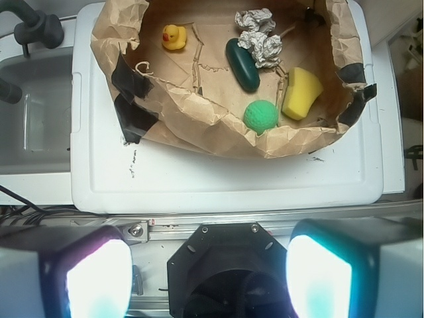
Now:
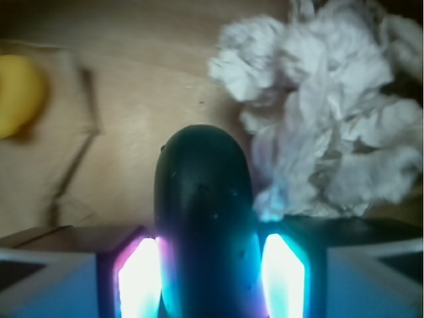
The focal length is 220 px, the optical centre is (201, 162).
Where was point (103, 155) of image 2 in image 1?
[203, 47]
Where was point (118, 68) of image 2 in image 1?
[200, 24]
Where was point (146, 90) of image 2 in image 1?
[209, 28]
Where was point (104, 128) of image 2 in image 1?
[201, 41]
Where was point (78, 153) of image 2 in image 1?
[195, 49]
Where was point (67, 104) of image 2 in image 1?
[189, 37]
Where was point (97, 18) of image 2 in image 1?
[190, 12]
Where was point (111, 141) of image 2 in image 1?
[204, 43]
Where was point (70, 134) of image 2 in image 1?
[192, 44]
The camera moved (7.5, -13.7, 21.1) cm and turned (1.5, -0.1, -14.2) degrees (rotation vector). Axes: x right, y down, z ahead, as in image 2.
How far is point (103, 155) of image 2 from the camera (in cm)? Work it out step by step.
In image 1: (203, 47)
Lens distortion: small
With the camera's turn undone = (203, 47) rotated by (-1.5, 0.1, 14.2) degrees = (230, 58)
Shift in x = 230 - 103 = 127 px
Pixels from centre = 230 - 201 = 29 px
Depth = (focal length · move right - pixels from centre · move ahead) / shift = (220 · 7.5 - 29 · 21.1) / 127 = (1650 - 611.9) / 127 = 1038.1 / 127 = 8.2 cm
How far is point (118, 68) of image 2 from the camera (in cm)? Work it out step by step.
In image 1: (200, 24)
Lens distortion: small
With the camera's turn undone = (200, 24) rotated by (-1.5, 0.1, 14.2) degrees = (233, 36)
Shift in x = 233 - 118 = 115 px
Pixels from centre = 233 - 201 = 32 px
Depth = (focal length · move right - pixels from centre · move ahead) / shift = (220 · 7.5 - 32 · 21.1) / 115 = (1650 - 675.2) / 115 = 974.8 / 115 = 8.5 cm
